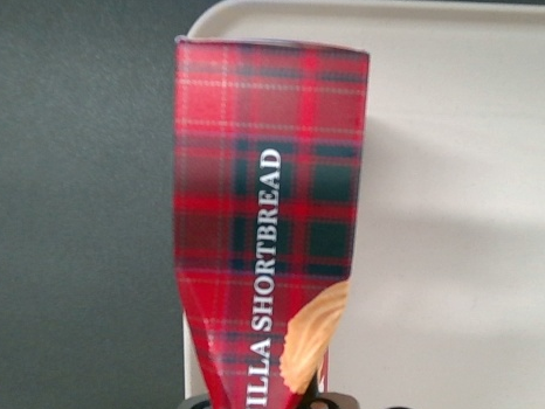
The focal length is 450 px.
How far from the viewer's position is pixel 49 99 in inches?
8.86

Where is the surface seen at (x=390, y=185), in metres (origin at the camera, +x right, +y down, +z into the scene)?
(0.058, -0.009, 0.222)

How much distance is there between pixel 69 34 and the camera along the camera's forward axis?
222 millimetres

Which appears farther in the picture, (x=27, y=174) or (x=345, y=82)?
(x=27, y=174)

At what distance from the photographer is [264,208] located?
0.333 feet

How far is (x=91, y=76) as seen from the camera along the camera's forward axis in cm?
22.4

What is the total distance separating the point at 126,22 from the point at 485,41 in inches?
6.74

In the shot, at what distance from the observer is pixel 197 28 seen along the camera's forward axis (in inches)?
8.09

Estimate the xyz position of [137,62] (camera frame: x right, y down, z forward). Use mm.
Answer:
(-64, -67, 223)

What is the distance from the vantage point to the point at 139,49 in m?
0.222

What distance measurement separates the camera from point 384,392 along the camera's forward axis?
0.231 meters

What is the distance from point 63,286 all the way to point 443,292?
19.3 centimetres

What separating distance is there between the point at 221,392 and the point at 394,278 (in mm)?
143

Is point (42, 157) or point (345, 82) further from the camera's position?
point (42, 157)

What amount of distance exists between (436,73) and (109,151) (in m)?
0.163

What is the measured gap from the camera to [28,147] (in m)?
0.227

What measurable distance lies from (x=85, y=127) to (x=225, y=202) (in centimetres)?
15.2

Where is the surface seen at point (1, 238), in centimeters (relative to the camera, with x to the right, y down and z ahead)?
(-13.2, 1.7, 23.1)

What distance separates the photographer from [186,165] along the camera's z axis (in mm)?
101

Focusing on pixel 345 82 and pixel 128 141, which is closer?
pixel 345 82

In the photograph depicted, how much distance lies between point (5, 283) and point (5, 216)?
33 millimetres
